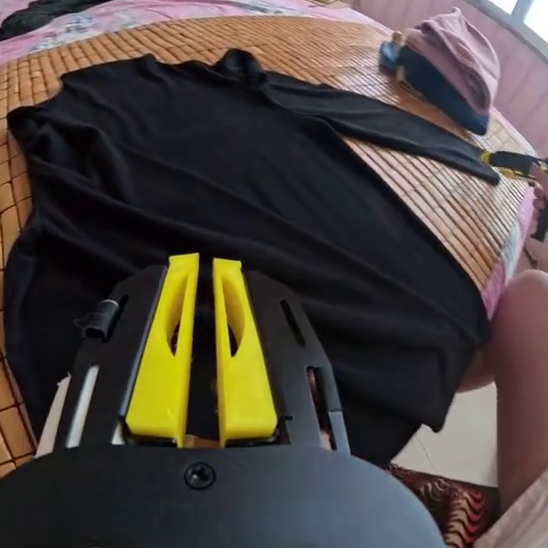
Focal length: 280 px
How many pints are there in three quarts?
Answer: There are six pints in three quarts.
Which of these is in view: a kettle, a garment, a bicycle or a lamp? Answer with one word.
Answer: Garment
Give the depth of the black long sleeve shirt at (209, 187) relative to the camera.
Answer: 11.2 inches
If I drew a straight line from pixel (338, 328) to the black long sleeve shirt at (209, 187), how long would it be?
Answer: 7.6 inches
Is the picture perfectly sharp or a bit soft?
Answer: A bit soft
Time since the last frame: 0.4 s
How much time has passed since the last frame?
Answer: 0.4 s
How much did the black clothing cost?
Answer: The photo can't show what it cost, so I can't tell.
